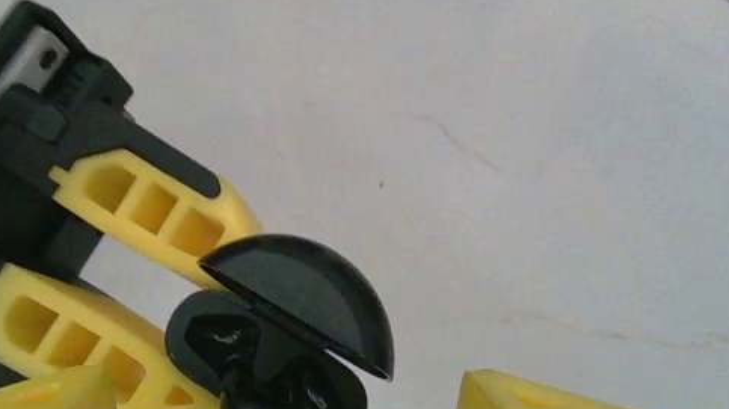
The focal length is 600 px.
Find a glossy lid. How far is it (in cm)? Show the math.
Location: (292, 278)
Edge pixels: (226, 244), (392, 335)
Apparent span = √((392 - 226)² + (335 - 244)²) = 189 px
True span ≈ 3.9 cm
Distance from the camera = focal length × true span / apparent span = 600 × 3.9 / 189 = 12.4 cm
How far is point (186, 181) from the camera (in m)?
0.142
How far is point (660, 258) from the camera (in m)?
0.365
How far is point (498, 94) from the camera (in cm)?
44.7
